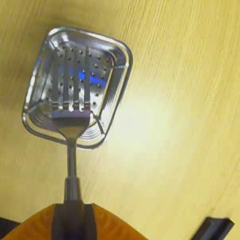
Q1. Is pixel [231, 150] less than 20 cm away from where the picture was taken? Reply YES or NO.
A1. NO.

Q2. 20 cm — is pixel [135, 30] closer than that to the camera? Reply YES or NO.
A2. NO.

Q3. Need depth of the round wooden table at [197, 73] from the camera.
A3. Approx. 30.7 cm.

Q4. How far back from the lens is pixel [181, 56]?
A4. Approx. 30.2 cm.

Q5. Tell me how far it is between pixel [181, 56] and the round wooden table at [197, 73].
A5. Approx. 3.1 cm.

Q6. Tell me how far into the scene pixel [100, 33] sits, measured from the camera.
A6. Approx. 28.5 cm.

